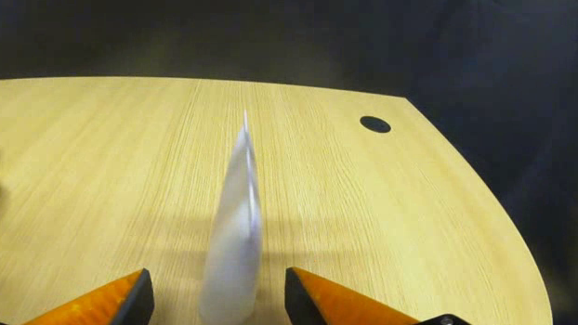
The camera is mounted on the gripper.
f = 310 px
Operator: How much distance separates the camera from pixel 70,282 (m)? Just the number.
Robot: 0.168
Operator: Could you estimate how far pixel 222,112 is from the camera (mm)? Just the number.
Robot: 438
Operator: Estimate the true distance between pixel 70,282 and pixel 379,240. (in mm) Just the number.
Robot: 279
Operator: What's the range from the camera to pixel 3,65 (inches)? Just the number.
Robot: 15.1
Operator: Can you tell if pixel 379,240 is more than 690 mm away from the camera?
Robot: No
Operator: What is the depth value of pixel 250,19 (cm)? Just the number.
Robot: 44.5
